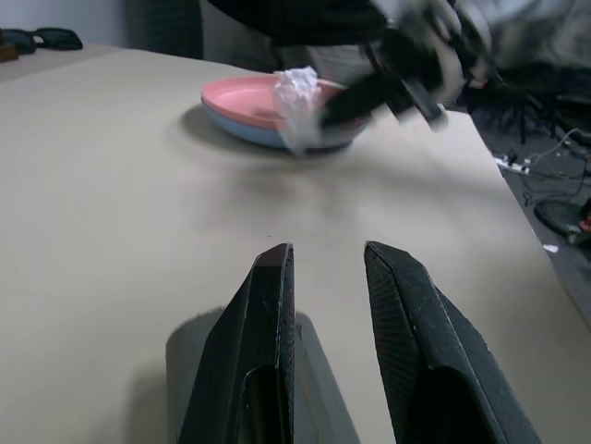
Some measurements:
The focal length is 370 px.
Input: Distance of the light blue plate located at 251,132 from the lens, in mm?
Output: Around 355 mm.
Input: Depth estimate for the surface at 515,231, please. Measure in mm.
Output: Around 289 mm.
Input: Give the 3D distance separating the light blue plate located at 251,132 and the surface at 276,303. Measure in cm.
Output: Around 30.6 cm.
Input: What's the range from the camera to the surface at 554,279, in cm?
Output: Around 24.6 cm.
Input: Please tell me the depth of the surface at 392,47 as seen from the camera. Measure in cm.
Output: Around 24.0 cm.
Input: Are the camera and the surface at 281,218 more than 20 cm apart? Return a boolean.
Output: True
